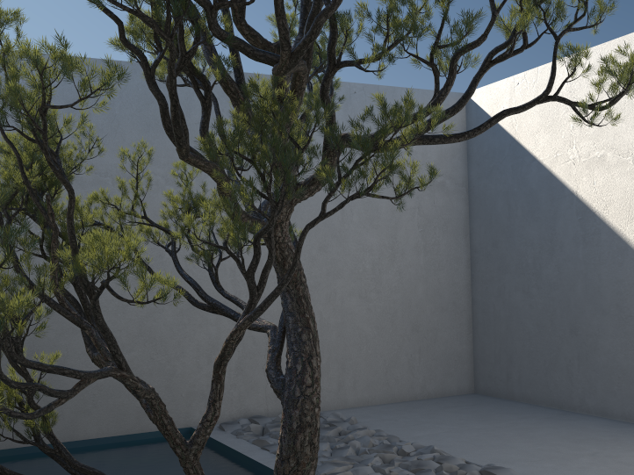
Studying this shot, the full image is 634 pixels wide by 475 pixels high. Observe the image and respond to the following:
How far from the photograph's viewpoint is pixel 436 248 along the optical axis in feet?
22.9

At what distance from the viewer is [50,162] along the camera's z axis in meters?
2.20

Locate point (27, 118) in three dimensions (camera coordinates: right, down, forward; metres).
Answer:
(-0.84, -0.34, 2.28)

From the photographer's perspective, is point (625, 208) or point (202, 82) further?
point (625, 208)

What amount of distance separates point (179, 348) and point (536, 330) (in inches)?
114

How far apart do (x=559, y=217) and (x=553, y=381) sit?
1312 mm

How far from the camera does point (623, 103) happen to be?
5.61 m

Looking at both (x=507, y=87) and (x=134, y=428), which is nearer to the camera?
(x=134, y=428)

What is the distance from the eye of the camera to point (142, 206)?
351 centimetres

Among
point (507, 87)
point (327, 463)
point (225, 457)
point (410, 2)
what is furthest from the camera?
point (507, 87)

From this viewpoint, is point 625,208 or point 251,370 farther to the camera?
point 251,370

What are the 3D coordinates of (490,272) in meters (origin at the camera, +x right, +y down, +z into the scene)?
(1.54, 0.31, 6.89)

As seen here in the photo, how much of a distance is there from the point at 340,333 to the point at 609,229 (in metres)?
2.26

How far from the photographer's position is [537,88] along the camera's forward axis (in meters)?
6.38

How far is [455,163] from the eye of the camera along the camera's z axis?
712 centimetres

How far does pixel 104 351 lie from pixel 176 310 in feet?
10.5

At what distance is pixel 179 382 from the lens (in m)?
5.83

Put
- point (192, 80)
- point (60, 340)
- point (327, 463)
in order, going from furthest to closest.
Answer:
point (60, 340) > point (327, 463) > point (192, 80)

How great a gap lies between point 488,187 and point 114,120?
3.25 metres

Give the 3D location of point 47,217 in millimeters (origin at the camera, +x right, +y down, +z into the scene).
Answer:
(-917, -68, 2646)

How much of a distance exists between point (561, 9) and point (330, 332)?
420 cm

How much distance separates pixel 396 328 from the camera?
6734 mm

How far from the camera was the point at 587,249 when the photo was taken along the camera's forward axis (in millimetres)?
5894
